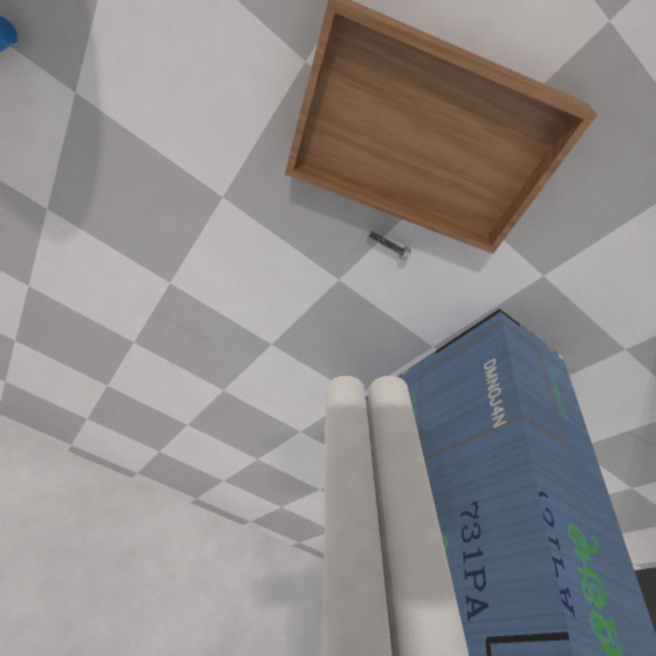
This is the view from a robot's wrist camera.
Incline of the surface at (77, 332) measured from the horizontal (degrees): 0°
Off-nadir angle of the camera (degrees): 45°
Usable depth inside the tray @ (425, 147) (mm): 8mm
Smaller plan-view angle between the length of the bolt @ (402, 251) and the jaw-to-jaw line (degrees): 28°
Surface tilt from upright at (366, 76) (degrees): 90°
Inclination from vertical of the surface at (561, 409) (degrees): 0°
